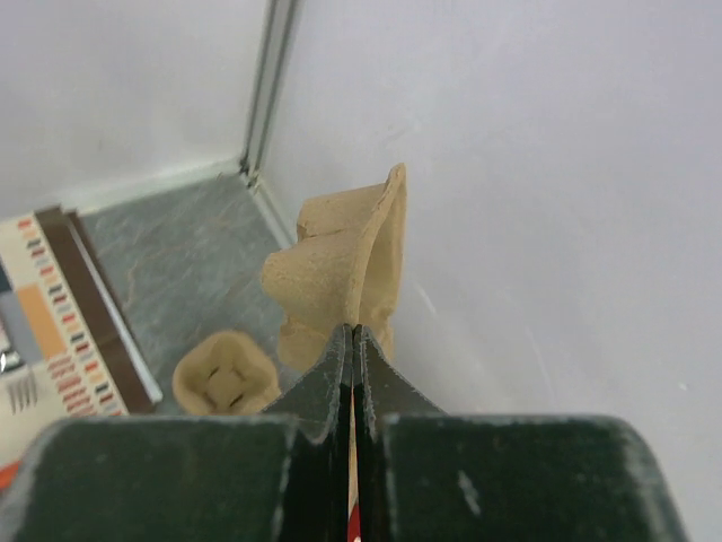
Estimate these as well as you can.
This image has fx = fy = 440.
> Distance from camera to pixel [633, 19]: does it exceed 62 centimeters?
no
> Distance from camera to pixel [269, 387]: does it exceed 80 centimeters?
no
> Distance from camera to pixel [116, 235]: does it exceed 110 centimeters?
no
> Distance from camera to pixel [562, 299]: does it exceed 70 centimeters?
no
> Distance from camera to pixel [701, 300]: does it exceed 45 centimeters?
no
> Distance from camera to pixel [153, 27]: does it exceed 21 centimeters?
yes
